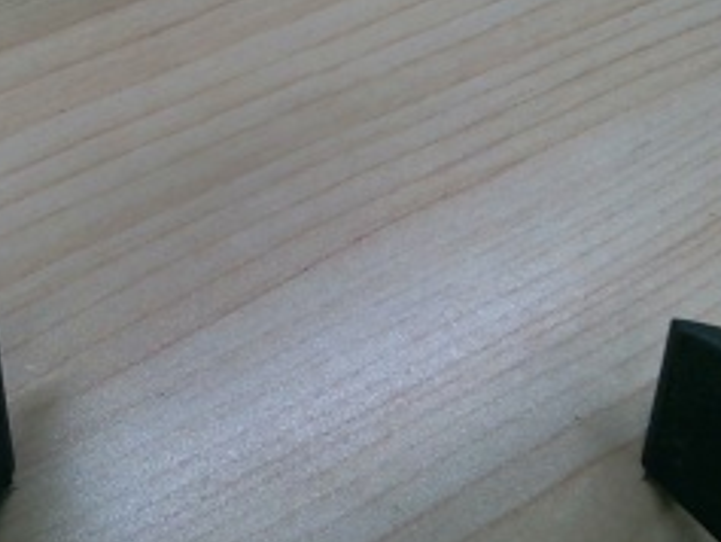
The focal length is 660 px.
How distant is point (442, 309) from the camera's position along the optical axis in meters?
0.144

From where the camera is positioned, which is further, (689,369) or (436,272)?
(436,272)

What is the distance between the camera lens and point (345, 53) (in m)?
0.181

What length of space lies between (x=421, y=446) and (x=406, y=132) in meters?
0.078

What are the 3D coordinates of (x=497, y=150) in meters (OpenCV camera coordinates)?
(0.032, -0.029, 0.168)

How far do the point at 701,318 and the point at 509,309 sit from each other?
4.0cm

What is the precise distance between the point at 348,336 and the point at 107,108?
8.7 cm

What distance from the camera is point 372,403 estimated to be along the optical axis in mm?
131

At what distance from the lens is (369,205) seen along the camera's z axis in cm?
15.6

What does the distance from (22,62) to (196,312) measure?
0.091 m

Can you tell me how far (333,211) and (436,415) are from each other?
5.2 centimetres

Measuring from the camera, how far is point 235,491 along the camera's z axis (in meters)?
0.119

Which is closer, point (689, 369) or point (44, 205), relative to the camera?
point (689, 369)

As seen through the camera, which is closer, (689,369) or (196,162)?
(689,369)

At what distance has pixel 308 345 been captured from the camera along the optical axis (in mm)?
136

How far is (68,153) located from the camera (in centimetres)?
15.5

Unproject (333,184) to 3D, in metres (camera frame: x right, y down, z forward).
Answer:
(-0.007, -0.020, 0.158)

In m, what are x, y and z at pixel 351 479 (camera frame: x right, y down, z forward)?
(-0.002, 0.039, 0.123)

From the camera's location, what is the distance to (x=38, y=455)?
0.117 meters

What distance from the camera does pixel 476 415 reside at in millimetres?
133

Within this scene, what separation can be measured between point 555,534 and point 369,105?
0.350ft
